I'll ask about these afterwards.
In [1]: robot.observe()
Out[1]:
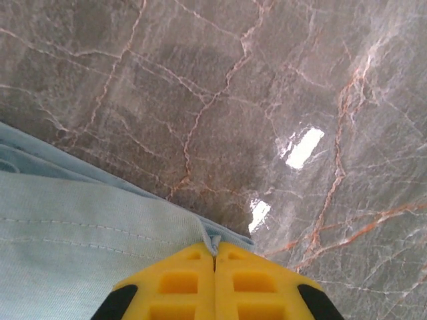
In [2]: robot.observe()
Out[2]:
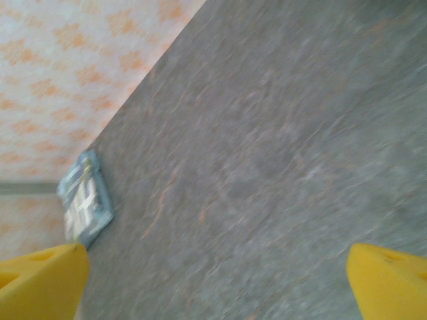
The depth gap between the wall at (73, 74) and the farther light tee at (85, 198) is 12cm.
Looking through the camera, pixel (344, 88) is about 31cm away.
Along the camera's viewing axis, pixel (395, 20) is 28cm out.
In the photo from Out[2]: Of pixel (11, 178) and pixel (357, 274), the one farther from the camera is pixel (11, 178).
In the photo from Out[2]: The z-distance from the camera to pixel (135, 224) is 57cm.
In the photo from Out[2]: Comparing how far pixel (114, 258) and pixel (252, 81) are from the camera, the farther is pixel (114, 258).
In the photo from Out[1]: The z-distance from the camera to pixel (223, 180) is 9cm.
